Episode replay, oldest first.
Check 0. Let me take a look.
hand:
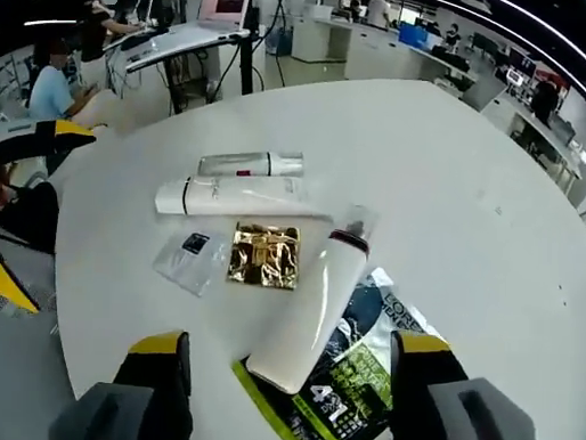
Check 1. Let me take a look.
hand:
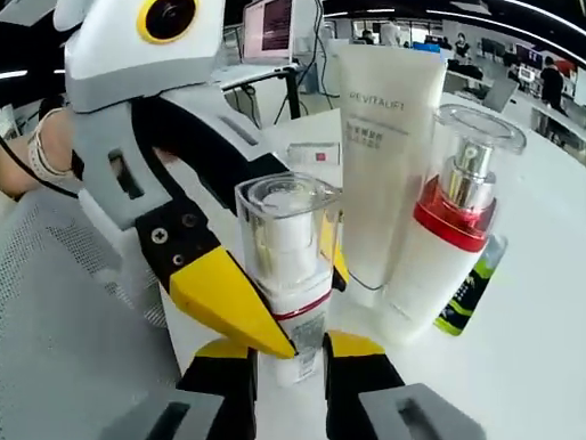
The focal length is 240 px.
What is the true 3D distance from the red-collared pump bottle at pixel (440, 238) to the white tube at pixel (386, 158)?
4.5 centimeters

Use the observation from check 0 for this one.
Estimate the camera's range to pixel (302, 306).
15.9 centimeters

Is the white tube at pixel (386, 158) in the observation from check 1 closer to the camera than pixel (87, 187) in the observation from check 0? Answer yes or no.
yes

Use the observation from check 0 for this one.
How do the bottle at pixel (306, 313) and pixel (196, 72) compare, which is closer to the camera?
the bottle at pixel (306, 313)

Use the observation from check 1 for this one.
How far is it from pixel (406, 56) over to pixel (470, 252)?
8.6 centimeters

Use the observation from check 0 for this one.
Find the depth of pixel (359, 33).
201.4 centimeters

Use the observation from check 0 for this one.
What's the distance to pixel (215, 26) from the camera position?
42.5 centimeters

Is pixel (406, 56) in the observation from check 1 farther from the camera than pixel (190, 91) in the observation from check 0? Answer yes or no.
no

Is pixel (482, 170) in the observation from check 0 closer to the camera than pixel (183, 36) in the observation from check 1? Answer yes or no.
no

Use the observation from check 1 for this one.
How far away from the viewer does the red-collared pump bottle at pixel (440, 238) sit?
8.7 centimeters

